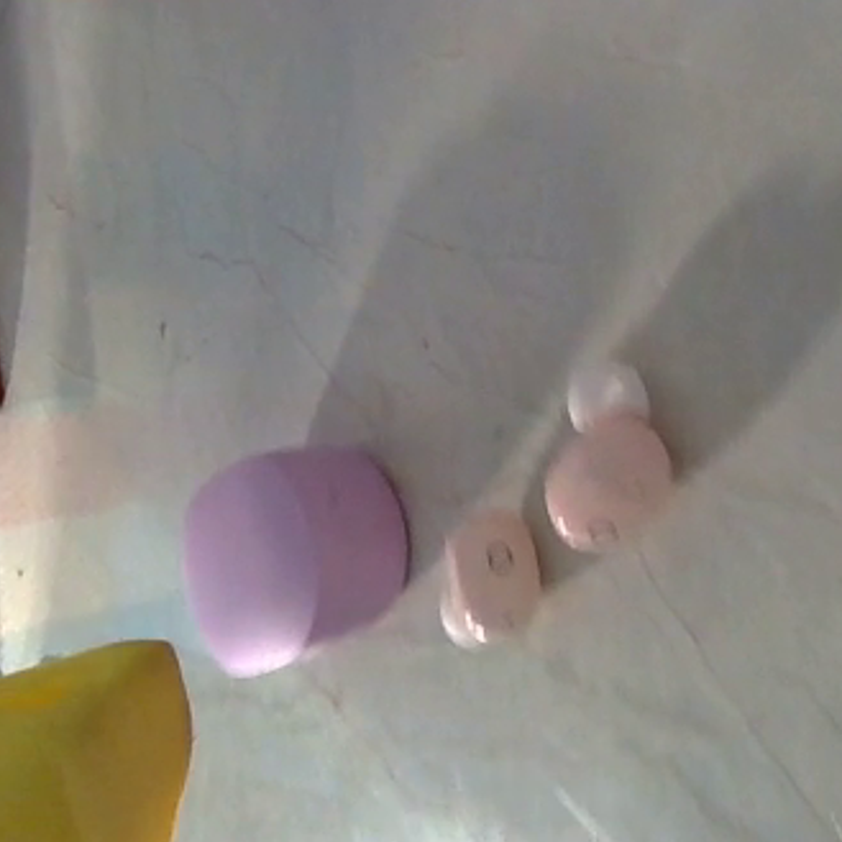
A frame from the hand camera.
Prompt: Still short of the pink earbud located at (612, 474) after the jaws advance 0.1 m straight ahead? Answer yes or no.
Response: no

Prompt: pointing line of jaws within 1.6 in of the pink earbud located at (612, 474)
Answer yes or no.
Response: yes

